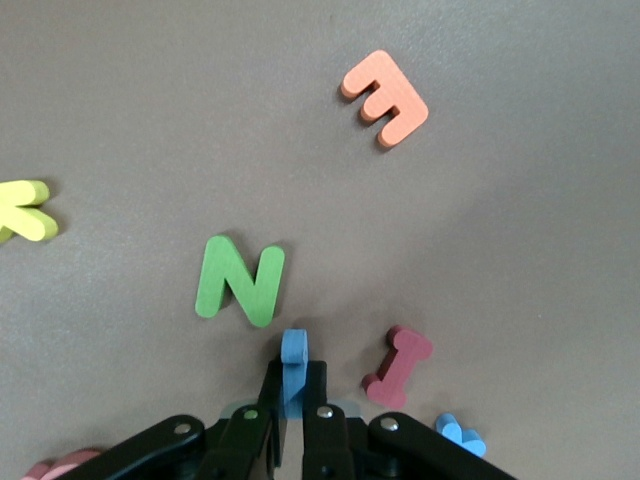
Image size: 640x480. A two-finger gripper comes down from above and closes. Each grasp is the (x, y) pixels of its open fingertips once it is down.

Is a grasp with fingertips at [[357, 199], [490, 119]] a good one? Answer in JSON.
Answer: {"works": false, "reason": "misses"}

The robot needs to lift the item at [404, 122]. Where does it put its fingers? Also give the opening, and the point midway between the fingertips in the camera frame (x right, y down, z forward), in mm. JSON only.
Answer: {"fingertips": [[337, 138], [426, 65]], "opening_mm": 44, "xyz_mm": [23, -53, 146]}

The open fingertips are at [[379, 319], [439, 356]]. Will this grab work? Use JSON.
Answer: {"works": true}

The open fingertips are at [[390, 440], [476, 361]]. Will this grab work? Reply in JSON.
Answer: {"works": false, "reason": "misses"}

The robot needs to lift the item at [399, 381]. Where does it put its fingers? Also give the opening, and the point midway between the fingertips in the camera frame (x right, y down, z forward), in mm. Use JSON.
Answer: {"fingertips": [[385, 289], [403, 430]], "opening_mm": 62, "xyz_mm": [30, 50, 159]}

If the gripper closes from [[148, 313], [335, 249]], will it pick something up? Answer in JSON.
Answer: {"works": true}

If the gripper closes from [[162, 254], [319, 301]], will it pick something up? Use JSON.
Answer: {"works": true}

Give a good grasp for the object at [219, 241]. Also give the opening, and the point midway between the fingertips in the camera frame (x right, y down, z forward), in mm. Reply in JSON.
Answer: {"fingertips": [[175, 263], [307, 293]], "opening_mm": 52, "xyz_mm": [-31, 14, 150]}

